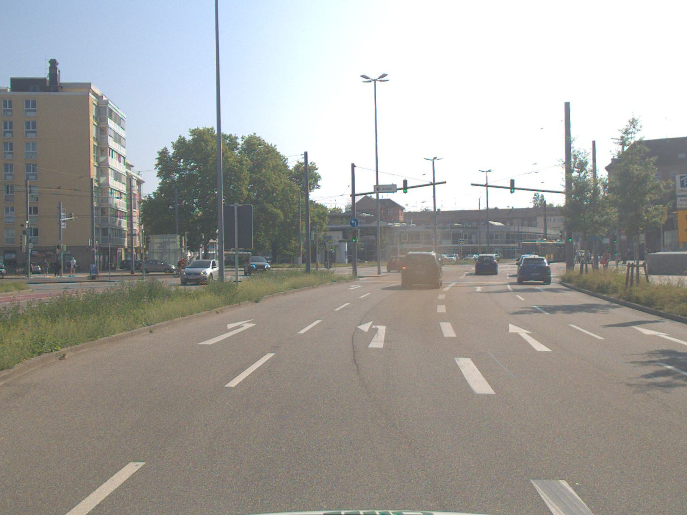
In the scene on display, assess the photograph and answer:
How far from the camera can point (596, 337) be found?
13.6m

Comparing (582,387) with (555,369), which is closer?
(582,387)

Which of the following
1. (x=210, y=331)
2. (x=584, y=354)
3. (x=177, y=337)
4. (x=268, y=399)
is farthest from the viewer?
(x=210, y=331)

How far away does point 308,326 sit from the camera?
50.3 ft

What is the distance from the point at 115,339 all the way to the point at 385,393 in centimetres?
631

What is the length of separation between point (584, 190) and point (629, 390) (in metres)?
29.4

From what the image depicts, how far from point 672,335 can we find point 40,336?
38.6 feet

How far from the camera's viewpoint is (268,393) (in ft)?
25.3

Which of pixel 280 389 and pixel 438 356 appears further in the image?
pixel 438 356

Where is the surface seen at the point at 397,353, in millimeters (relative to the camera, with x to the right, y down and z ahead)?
(874, 1476, 11155)

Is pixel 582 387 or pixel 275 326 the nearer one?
pixel 582 387

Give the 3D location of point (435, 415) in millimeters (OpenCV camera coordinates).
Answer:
(890, 1466, 6753)

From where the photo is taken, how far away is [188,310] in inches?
661

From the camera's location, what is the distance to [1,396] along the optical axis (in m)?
7.53

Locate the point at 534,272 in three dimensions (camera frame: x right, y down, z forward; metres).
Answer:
(10.79, 0.82, 39.26)

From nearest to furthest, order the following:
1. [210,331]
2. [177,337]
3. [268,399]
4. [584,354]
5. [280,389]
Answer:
[268,399] < [280,389] < [584,354] < [177,337] < [210,331]

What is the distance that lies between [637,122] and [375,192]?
22.0 meters

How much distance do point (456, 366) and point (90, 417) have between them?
520cm

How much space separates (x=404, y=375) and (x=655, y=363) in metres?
4.05

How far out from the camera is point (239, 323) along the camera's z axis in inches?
622

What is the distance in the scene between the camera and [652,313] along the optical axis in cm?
1940

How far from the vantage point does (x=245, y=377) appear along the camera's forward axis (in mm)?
8754

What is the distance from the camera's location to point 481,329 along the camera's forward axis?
1479 centimetres
